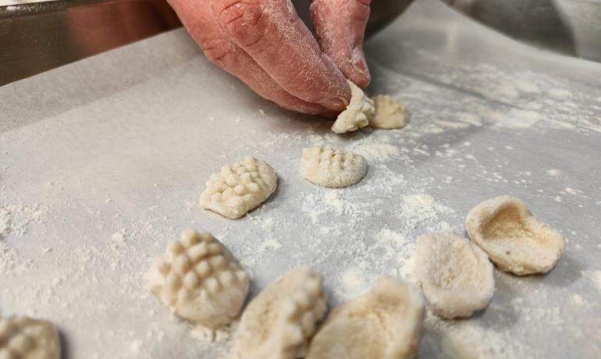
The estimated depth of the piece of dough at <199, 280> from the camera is 193 mm.
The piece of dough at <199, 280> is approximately 24 mm in width.
